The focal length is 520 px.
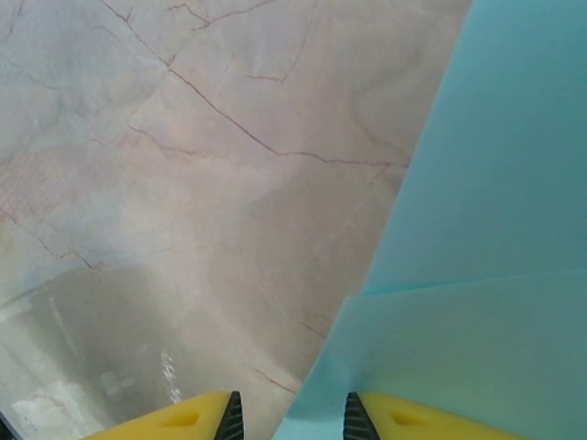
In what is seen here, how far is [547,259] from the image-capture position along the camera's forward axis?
61mm

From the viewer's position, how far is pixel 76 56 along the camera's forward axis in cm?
11.9

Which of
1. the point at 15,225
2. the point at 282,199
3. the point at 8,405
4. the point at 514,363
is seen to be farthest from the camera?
the point at 8,405

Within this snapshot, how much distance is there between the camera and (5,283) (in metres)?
0.210

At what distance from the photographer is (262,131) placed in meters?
0.087

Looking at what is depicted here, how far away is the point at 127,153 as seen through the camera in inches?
4.62

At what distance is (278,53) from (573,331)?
5.6 cm

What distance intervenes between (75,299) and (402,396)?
0.395 feet

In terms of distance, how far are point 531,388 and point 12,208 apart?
0.173 metres

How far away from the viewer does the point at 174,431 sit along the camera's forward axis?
73mm

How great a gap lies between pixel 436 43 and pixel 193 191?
0.059 m

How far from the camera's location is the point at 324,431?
0.098 m

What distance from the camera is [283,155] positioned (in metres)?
0.085

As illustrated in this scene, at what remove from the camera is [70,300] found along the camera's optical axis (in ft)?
0.553

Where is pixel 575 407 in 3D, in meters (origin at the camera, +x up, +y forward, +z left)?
(-0.023, 0.063, -0.035)

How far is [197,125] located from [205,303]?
4.1cm

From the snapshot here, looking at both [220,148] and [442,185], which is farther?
[220,148]

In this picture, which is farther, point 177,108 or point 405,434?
point 177,108

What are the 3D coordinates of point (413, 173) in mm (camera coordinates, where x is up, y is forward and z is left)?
(6, 70, -16)

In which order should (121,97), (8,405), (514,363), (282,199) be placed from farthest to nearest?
(8,405) → (121,97) → (282,199) → (514,363)

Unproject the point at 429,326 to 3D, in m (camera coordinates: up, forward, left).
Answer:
(-0.016, 0.075, -0.020)

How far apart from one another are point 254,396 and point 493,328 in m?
0.062

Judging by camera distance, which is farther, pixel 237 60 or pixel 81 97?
pixel 81 97
